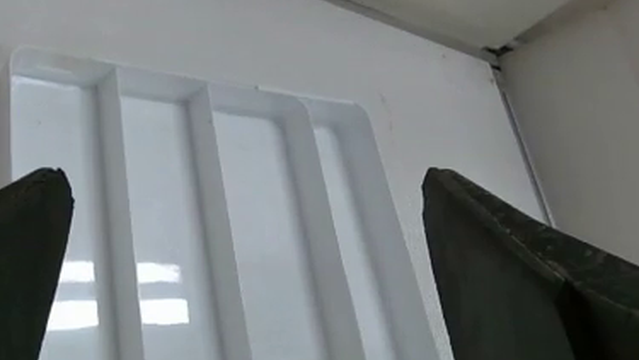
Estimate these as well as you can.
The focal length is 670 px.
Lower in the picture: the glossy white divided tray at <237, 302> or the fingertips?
The glossy white divided tray at <237, 302>
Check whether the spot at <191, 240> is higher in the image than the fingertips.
No
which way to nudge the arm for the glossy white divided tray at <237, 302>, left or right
Left
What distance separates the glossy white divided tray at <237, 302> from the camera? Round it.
19 in
